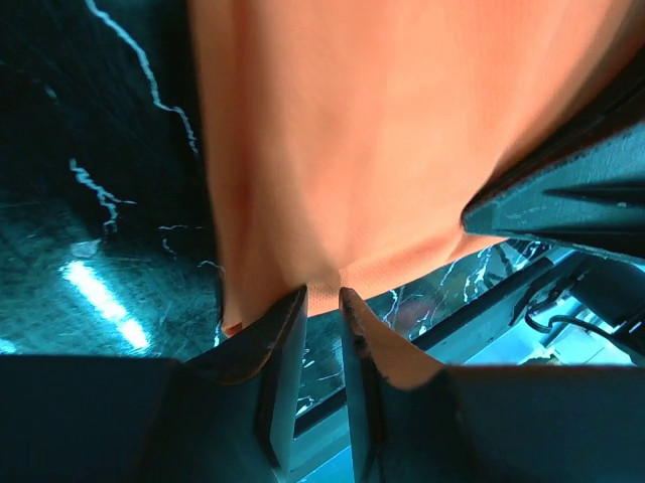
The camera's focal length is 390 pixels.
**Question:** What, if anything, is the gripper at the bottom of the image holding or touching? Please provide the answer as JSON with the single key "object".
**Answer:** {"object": "fabric"}

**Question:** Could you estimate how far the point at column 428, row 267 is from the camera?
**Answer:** 19.1 cm

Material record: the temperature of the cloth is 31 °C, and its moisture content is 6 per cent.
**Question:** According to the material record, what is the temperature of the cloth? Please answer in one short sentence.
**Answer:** The temperature of the cloth is 31 °C.

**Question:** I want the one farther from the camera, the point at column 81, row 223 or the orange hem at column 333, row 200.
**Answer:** the orange hem at column 333, row 200

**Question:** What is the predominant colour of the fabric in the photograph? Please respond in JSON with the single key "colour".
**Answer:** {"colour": "orange"}

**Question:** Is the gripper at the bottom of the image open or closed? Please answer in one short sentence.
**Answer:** The gripper is slightly open, with a narrow gap between its fingertips.

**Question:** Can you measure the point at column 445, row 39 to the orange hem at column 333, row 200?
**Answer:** 5.7 cm

